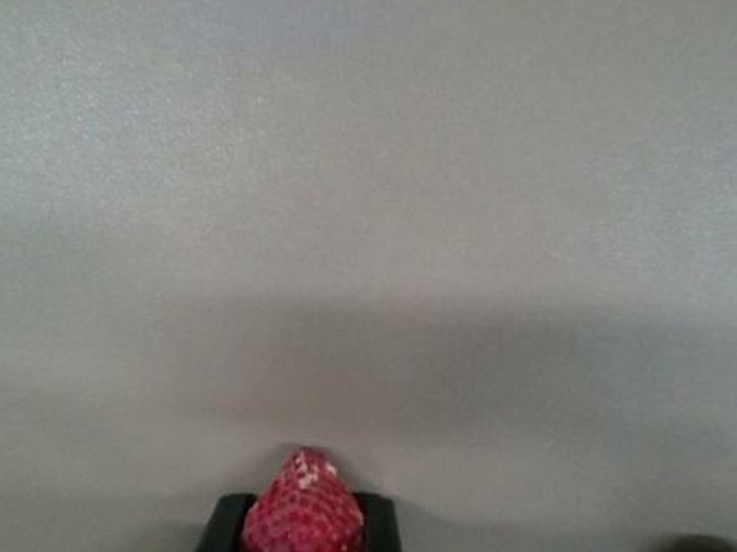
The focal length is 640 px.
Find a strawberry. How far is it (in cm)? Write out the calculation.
Location: (305, 524)
Edge pixels: (241, 538), (362, 535)
Size in pixels = √((362 - 241)² + (538 - 535)²) = 121 px
Real size ≈ 2.6 cm
Depth = focal length × real size / size in pixels = 640 × 2.6 / 121 = 13.8 cm
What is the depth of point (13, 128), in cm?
14.3
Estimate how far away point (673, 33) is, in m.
0.145
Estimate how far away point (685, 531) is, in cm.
16.0
